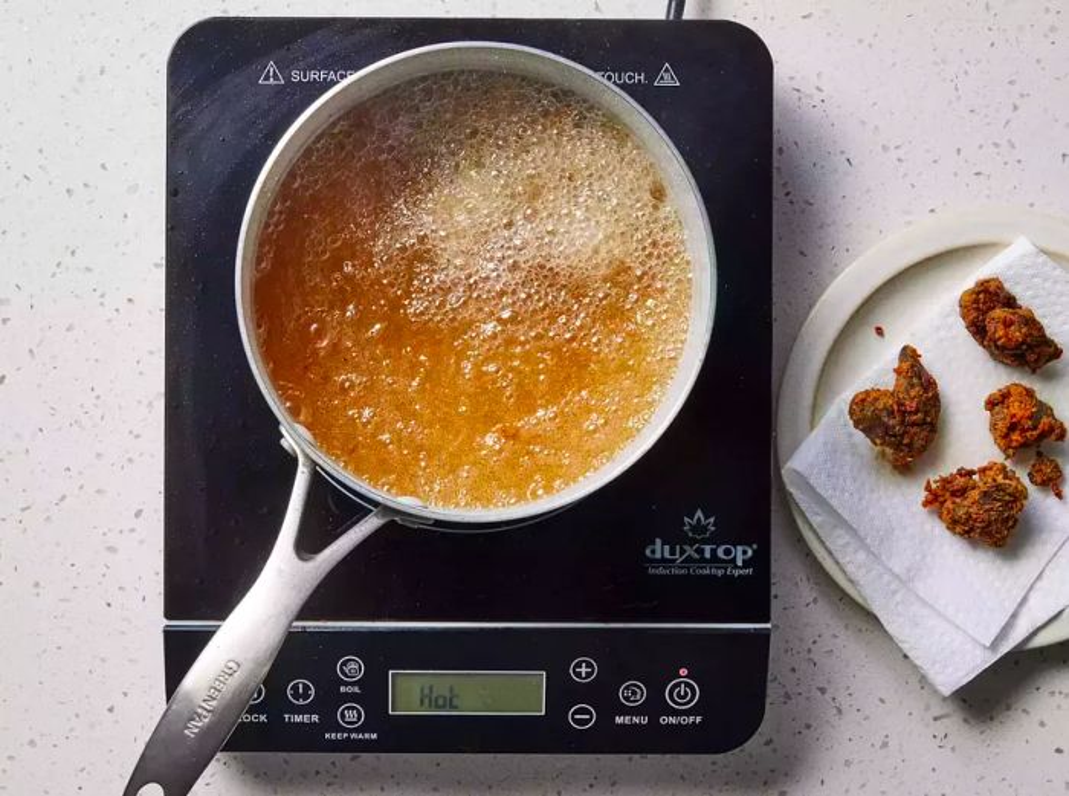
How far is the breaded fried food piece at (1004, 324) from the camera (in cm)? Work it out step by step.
Opposite edges: (966, 288), (1044, 366)
True size ~ 7.7 cm
Apparent size = sqrt((1044 - 966)**2 + (366 - 288)**2) = 110 px
Focal length ~ 1150 px
Depth = focal length * true size / apparent size = 1150 * 7.7 / 110 = 80.5 cm
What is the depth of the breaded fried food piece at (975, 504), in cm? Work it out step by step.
Opposite edges: (921, 503), (1027, 503)
True size ~ 7.3 cm
Apparent size = 1027 - 921 = 106 px
Depth = focal length * true size / apparent size = 1150 * 7.3 / 106 = 79.2 cm
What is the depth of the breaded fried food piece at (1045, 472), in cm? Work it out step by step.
Opposite edges: (1028, 469), (1063, 488)
True size ~ 2.8 cm
Apparent size = sqrt((1063 - 1028)**2 + (488 - 469)**2) = 40 px
Depth = focal length * true size / apparent size = 1150 * 2.8 / 40 = 80.5 cm
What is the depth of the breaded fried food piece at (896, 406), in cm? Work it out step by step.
Opposite edges: (870, 442), (935, 380)
True size ~ 6.2 cm
Apparent size = sqrt((935 - 870)**2 + (442 - 380)**2) = 90 px
Depth = focal length * true size / apparent size = 1150 * 6.2 / 90 = 79.2 cm
